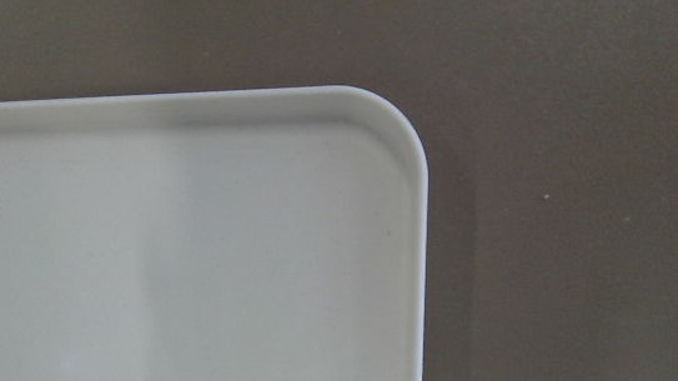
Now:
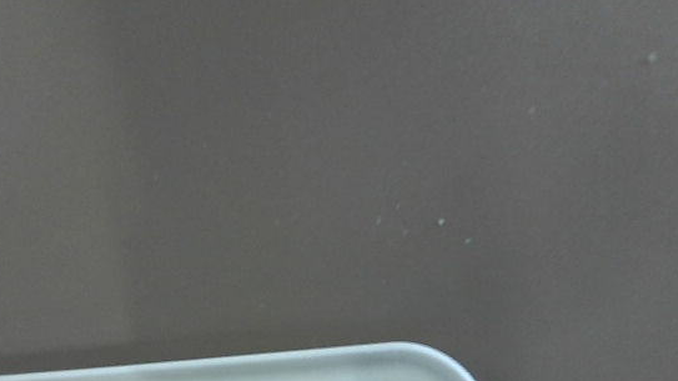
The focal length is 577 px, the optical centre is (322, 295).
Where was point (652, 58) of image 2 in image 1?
out of view
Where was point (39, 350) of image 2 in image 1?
out of view
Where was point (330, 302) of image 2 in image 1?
[275, 55]
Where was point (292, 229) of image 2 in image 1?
out of view
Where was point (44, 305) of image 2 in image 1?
out of view
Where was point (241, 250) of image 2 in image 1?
out of view
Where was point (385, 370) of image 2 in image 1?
[323, 131]
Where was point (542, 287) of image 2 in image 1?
[504, 48]
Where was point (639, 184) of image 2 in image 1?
out of view
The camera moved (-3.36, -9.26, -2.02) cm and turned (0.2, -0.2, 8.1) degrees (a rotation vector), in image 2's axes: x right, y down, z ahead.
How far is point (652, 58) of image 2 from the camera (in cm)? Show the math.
Match in image 1: out of view, so can't triangulate
Depth ≈ 21.1 cm
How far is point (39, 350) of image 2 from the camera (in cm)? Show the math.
Match in image 1: out of view, so can't triangulate
Depth ≈ 28.0 cm
